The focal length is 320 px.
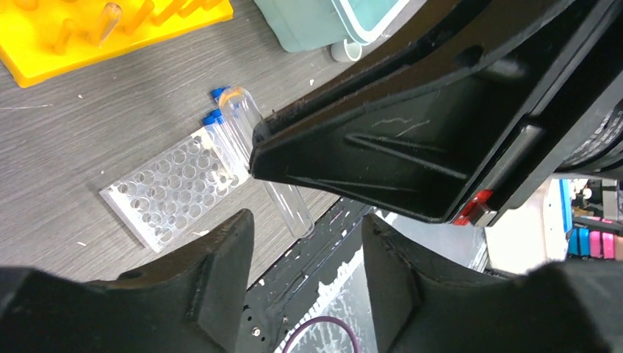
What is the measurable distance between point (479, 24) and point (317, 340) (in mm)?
511

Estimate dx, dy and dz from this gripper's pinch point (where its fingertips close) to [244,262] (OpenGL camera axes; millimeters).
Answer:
(-25, -16, 21)

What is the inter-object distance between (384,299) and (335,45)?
1.613ft

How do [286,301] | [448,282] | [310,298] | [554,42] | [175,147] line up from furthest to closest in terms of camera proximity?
[310,298] > [286,301] > [175,147] > [554,42] > [448,282]

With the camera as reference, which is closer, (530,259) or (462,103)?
(462,103)

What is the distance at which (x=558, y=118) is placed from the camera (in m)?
0.104

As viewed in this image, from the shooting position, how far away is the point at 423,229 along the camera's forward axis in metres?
0.747

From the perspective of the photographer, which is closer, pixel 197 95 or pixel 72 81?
pixel 72 81

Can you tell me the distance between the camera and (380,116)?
0.109 metres

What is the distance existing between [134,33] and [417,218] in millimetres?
326

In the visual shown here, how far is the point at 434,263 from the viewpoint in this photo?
85mm

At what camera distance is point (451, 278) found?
2.77 inches

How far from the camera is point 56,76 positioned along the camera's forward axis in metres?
0.282

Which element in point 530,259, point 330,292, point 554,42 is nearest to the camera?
point 554,42

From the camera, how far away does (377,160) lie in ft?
0.400

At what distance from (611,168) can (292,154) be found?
0.458 ft

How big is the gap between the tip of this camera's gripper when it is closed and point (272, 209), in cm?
30.6

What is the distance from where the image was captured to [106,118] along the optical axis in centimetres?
31.0

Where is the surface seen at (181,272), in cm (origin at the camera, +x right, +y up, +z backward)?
(-3.1, -2.3, -7.6)

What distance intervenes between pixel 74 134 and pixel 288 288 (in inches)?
12.85

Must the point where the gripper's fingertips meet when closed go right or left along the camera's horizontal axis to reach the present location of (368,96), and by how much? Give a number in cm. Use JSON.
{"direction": "right", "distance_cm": 2.2}

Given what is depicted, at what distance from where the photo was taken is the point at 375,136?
0.115m

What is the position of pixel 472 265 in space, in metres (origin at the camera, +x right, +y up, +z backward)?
(0.487, -0.264, -0.956)

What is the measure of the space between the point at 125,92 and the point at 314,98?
0.282 metres

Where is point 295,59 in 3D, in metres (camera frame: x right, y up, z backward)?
(-0.023, 0.179, -0.478)

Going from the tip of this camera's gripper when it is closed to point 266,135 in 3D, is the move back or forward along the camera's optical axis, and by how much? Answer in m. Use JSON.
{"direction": "back", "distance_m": 0.026}

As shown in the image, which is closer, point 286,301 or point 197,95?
point 197,95
